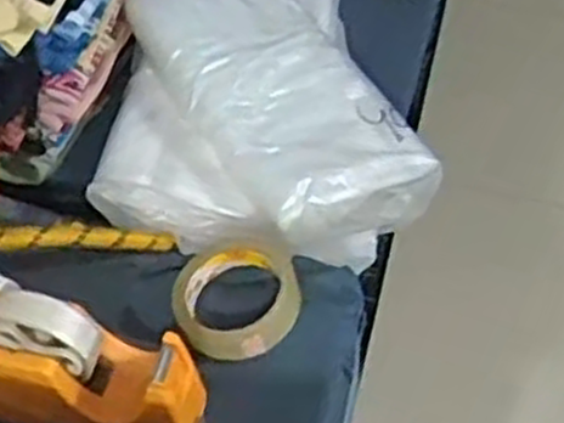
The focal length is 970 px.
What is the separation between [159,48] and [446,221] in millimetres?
975

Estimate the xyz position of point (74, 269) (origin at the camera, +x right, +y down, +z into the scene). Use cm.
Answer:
(-17.2, 4.8, 80.2)

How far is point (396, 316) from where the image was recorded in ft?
6.19

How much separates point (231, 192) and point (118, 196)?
102mm

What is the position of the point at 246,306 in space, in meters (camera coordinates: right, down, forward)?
(-0.029, 0.077, 0.791)

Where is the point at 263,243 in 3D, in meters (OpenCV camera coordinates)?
(-0.016, 0.027, 0.825)

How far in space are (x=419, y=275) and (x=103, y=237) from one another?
46.19 inches

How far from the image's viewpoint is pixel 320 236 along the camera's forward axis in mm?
802

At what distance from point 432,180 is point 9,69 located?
1.237 ft

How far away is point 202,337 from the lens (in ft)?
2.43

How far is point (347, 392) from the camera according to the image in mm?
763

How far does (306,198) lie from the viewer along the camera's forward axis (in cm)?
81.1

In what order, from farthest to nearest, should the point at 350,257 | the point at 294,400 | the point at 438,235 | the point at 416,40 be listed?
the point at 438,235 → the point at 416,40 → the point at 350,257 → the point at 294,400

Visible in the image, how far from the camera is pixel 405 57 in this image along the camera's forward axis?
45.67 inches

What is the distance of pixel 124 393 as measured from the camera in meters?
0.70

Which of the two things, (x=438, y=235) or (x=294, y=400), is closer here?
(x=294, y=400)

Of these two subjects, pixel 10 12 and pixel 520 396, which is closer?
pixel 10 12

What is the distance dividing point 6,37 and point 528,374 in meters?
1.43

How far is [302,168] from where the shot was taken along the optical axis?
2.746 feet

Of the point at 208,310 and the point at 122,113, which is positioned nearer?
the point at 208,310

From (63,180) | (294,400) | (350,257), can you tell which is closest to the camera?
(294,400)

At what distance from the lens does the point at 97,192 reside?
81.4 centimetres

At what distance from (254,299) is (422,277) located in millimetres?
1124
